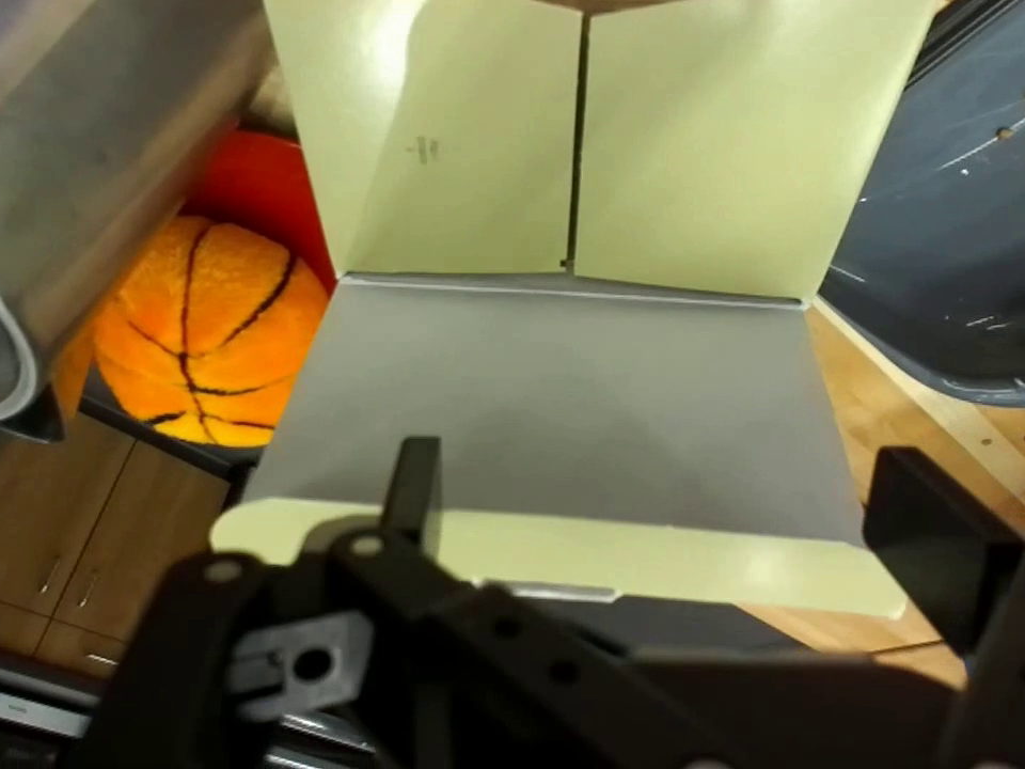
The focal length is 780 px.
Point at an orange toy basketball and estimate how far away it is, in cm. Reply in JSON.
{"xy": [206, 324], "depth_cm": 40.5}
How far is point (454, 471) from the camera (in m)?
0.189
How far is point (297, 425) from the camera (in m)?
0.202
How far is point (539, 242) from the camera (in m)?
0.240
